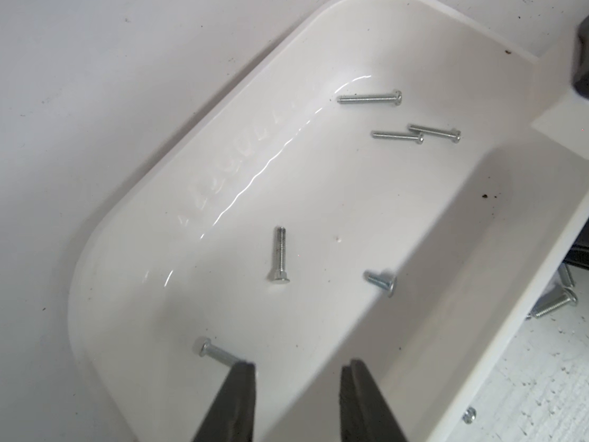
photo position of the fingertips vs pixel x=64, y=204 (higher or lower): lower
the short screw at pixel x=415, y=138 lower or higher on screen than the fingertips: higher
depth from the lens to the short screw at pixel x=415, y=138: 24.1 centimeters
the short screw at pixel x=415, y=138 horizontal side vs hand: right
